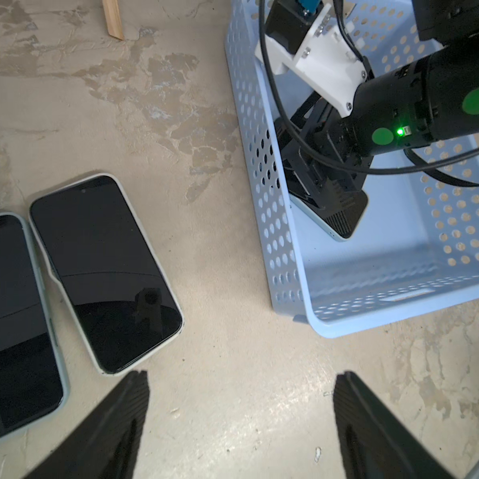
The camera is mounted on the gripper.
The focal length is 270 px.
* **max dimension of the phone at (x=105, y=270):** 146 mm
